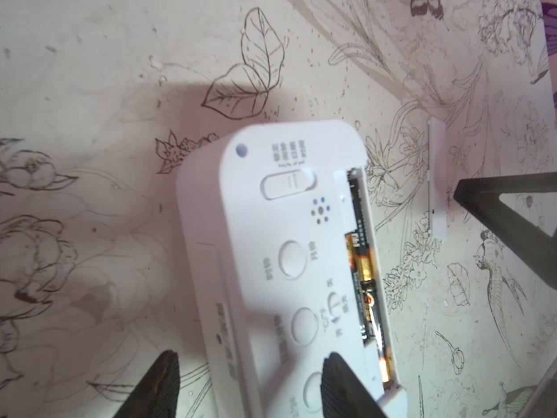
(1) What's the distance between the surface at <143, 87> and the surface at <375, 168>, in centimeters?
Solution: 16.0 cm
(2) How long would a straight line from the surface at <82, 362> to the surface at <275, 28> be, in centimeters?
Solution: 17.7 cm
(3) Tell me the distance between the surface at <408, 345> and the surface at <476, 291>. (in centimeters)
Solution: 11.9 cm
(4) camera to the surface at <408, 345> distance pls
(in centimeters)
Solution: 23.1 cm
(5) Of the surface at <275, 28> and the surface at <130, 126>, which lies nearer to the camera?
Solution: The surface at <130, 126>
(6) What's farther from the viewpoint: the surface at <375, 168> or the surface at <143, 87>?
Solution: The surface at <375, 168>
(7) From the camera's point of view, which is nearer: the surface at <476, 291> or the surface at <82, 362>?
Solution: The surface at <82, 362>
